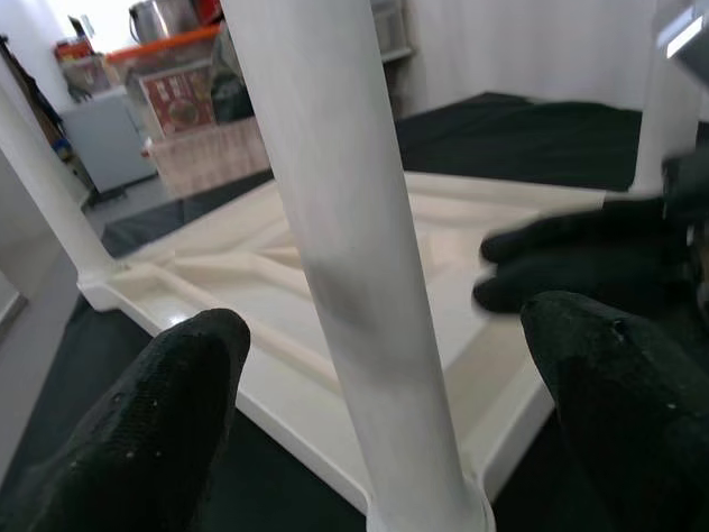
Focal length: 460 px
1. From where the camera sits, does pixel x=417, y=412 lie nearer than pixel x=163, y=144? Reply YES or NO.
YES
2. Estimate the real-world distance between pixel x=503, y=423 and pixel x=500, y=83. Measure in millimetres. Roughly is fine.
884
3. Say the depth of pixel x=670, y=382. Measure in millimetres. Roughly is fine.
62
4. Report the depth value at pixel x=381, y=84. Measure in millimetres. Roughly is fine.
120
